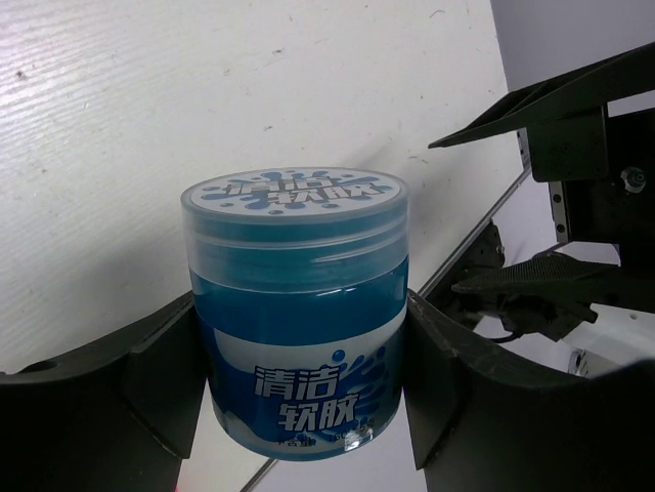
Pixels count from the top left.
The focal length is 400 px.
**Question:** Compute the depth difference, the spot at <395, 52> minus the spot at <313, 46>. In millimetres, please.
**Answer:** Close to 63 mm.

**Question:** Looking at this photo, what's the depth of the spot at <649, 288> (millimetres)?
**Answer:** I'd estimate 202 mm.

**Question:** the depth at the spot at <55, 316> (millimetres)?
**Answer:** Somewhere near 245 mm.

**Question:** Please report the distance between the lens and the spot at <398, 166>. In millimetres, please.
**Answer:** The camera is 429 mm from the spot at <398, 166>.

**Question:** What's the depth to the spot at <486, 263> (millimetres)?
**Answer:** 554 mm or so.

